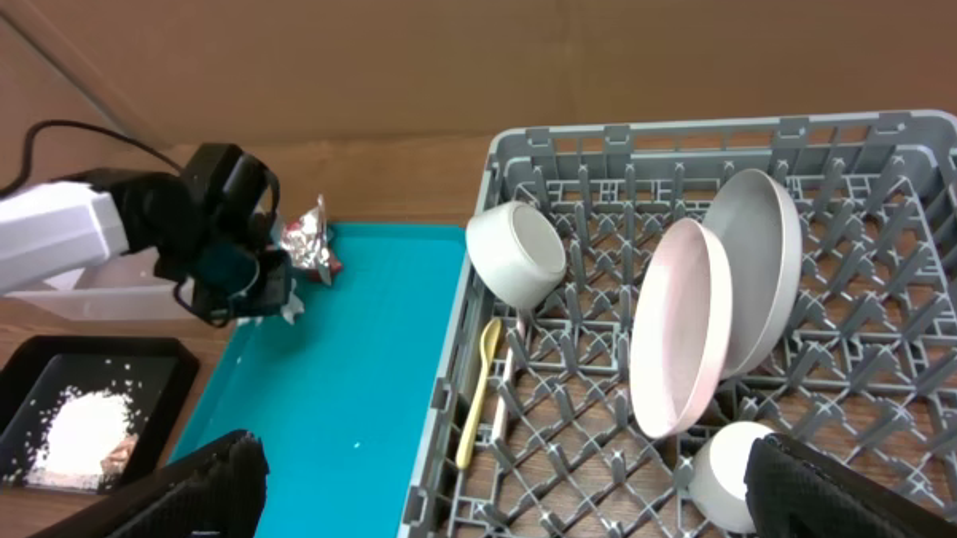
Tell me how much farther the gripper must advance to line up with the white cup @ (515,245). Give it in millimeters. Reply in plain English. The axial distance from the jaws to the white cup @ (515,245) is 393 mm.
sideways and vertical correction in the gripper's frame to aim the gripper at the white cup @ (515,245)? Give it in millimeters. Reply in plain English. Aligning the claw with the white cup @ (515,245) in the tool frame takes 7 mm to the right and 116 mm down.
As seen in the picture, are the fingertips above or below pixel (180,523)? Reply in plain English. The fingertips appear above pixel (180,523) in the picture.
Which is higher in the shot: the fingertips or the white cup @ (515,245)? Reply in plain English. The white cup @ (515,245) is higher in the shot.
